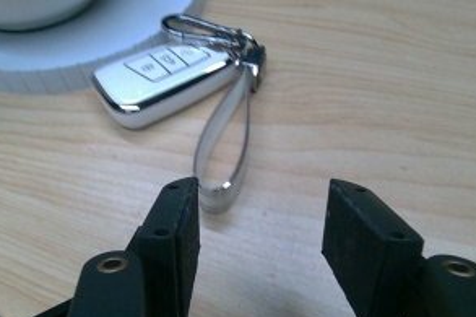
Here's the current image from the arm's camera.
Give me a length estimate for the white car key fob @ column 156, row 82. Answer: about 6.5 centimeters
